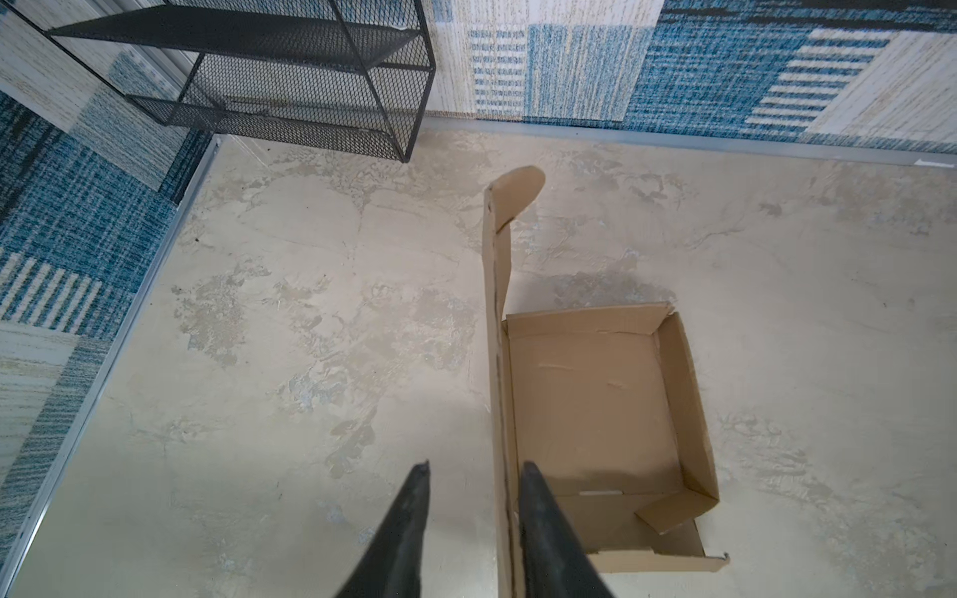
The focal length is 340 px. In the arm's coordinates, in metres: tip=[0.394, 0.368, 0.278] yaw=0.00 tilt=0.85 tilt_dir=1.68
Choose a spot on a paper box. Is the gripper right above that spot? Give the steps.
Paper box: pixel (589, 414)
Going straight down, the gripper lands at: (501, 451)
Gap right in the picture ≈ 0.089 m
Gap up in the picture ≈ 0.031 m
Picture right, in the arm's axes = (cos(yaw), sin(yaw)) = (cos(0.00), sin(0.00)) = (1.000, 0.000)
Picture up, in the arm's axes = (-sin(yaw), cos(yaw)) = (0.000, 1.000)
Move = gap right · picture right + gap up · picture up = 0.089 · (1.000, 0.000) + 0.031 · (0.000, 1.000) = (0.089, 0.031) m
Goal = tip + move = (0.394, 0.368) + (0.089, 0.031) = (0.483, 0.399) m
Distance to move = √(0.089² + 0.031²) = 0.094 m
Lined up (within 0.02 m)? 0.094 ≥ 0.02, so no
